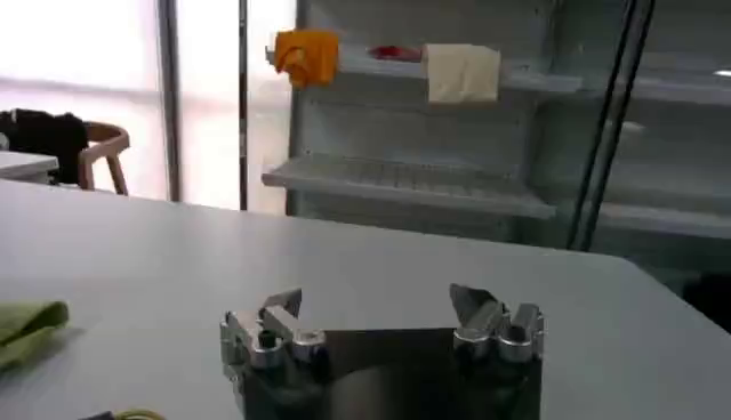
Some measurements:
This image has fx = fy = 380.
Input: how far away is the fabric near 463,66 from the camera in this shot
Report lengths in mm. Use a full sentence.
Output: Looking through the camera, the fabric near 463,66 is about 1034mm away.
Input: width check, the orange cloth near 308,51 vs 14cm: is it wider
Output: yes
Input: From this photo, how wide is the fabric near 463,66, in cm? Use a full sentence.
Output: The fabric near 463,66 has a width of 19cm.
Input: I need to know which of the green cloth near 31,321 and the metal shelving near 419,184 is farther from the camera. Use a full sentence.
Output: Ranking the green cloth near 31,321 and the metal shelving near 419,184 by depth, the farther comes out as the metal shelving.
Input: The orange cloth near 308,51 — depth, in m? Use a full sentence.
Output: From the viewpoint of this photo, the orange cloth near 308,51 is 1.06m away.
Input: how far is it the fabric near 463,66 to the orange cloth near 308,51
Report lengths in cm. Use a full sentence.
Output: Measured in 3D, the distance from the fabric near 463,66 to the orange cloth near 308,51 is 43cm.
